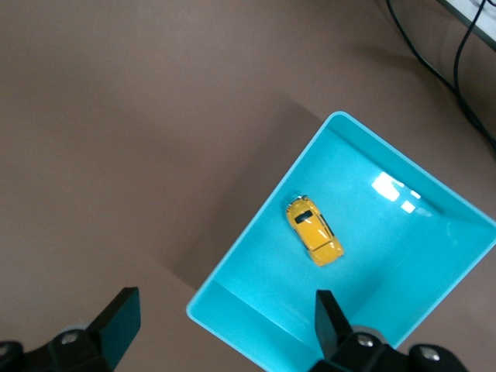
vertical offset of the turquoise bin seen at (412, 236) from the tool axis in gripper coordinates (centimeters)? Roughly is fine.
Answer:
5 centimeters down.
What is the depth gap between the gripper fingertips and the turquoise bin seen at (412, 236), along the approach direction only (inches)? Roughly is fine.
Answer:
11 inches.
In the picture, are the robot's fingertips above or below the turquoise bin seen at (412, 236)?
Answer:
Below.
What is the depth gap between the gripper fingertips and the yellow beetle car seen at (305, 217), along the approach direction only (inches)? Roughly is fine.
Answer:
10 inches.
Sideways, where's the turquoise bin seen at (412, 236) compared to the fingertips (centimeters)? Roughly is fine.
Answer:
26 centimeters right.
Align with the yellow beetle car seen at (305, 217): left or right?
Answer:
Right.
